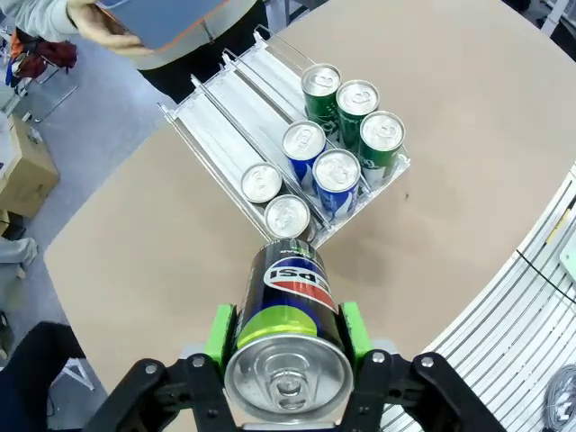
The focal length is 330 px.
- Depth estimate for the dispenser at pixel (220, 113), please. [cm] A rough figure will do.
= 55
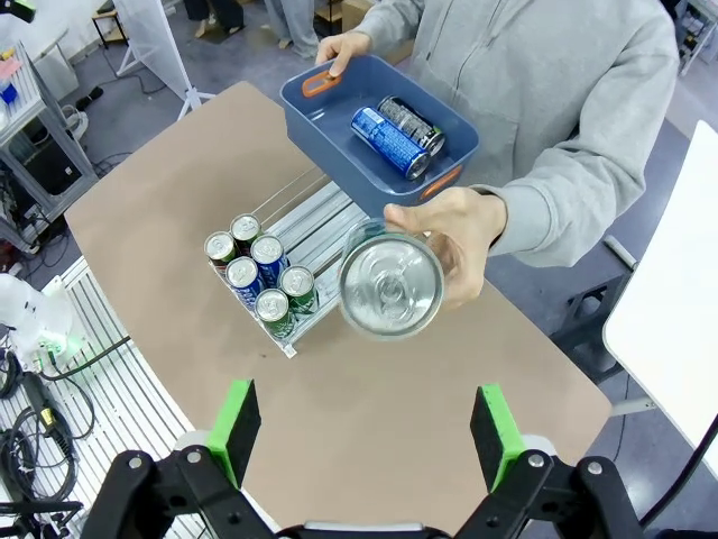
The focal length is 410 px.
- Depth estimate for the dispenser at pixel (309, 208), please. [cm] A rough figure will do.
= 82
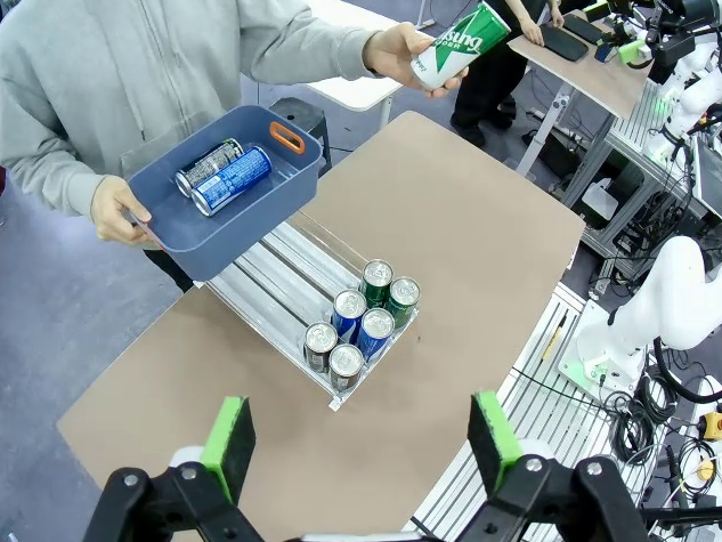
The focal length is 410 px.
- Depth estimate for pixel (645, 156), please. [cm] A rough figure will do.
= 146
